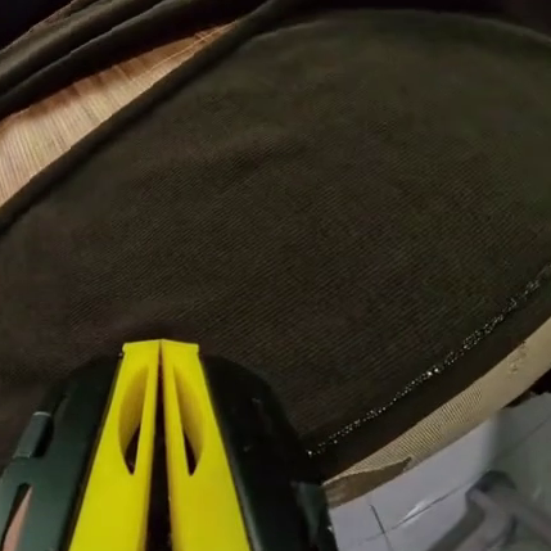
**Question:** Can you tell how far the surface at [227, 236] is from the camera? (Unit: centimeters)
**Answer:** ~20.1 cm

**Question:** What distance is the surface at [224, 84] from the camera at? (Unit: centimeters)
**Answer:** ~25.1 cm

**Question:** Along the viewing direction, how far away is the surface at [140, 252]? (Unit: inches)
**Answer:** ~7.9 in

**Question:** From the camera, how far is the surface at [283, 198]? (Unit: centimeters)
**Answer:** ~20.8 cm

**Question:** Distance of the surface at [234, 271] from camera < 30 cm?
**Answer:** yes

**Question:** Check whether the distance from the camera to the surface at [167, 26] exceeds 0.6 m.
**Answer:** no

